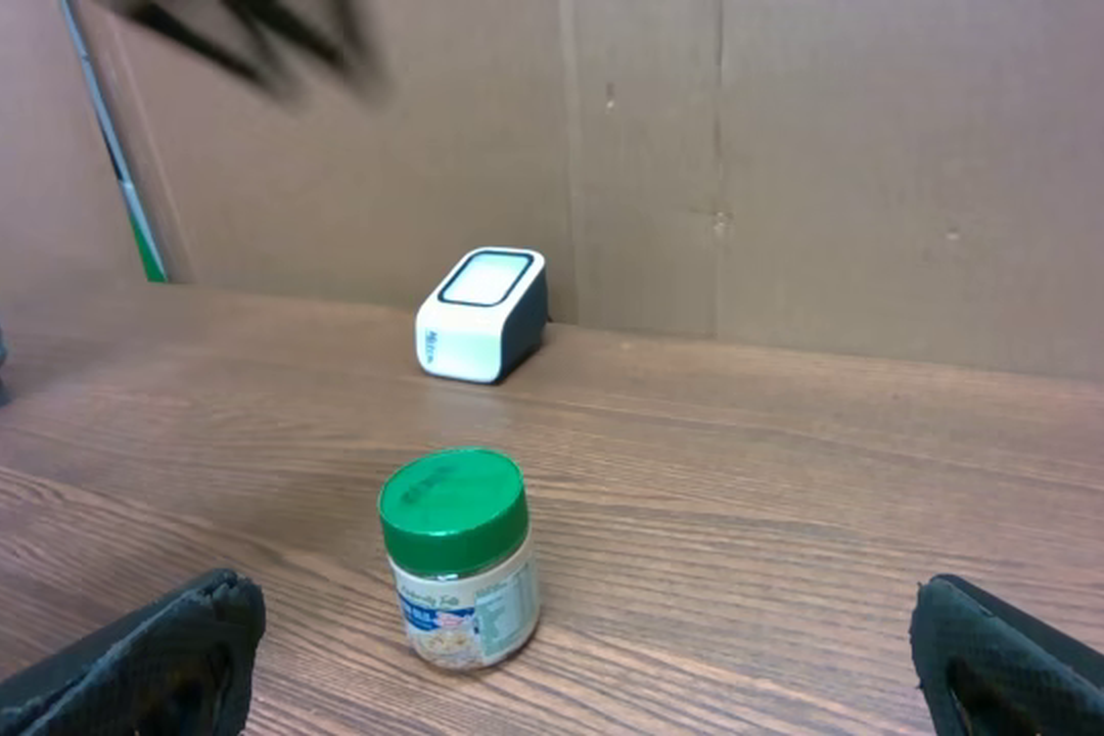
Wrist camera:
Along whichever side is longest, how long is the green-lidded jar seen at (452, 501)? 101 mm
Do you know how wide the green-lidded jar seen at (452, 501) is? 60 mm
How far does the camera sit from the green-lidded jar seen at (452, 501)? 293 mm
